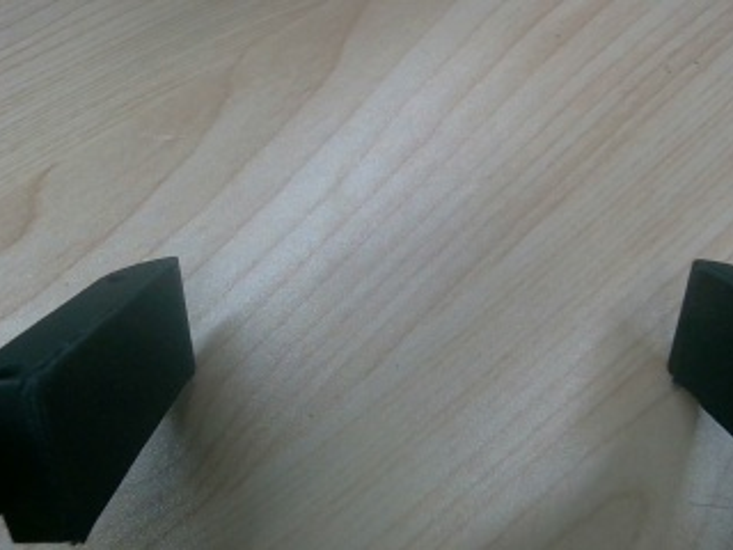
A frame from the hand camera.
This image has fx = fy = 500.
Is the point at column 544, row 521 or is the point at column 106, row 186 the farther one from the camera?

the point at column 106, row 186

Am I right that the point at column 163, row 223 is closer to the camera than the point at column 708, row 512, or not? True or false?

false

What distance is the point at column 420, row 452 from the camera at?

0.094 metres

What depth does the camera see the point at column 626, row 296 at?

0.105 metres

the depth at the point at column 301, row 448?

0.096 metres

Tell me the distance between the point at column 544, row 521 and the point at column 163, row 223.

0.102 metres

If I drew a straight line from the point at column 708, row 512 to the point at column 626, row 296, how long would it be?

0.043 metres

